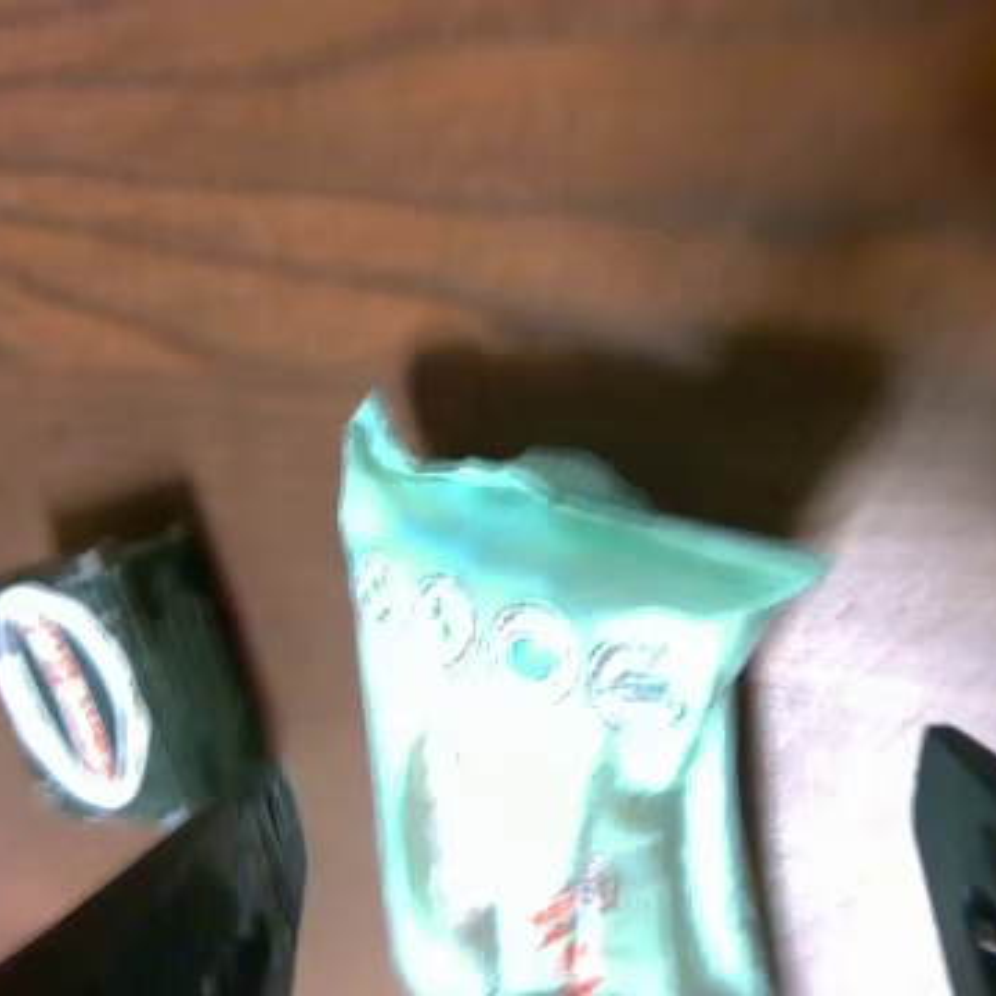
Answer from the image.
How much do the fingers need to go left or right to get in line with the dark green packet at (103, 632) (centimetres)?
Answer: left by 10.0
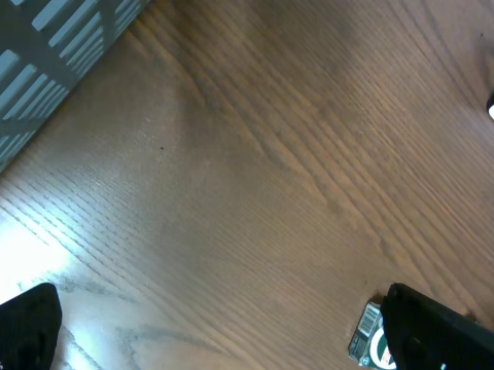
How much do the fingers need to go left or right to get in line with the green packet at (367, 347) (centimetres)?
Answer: right by 16.1
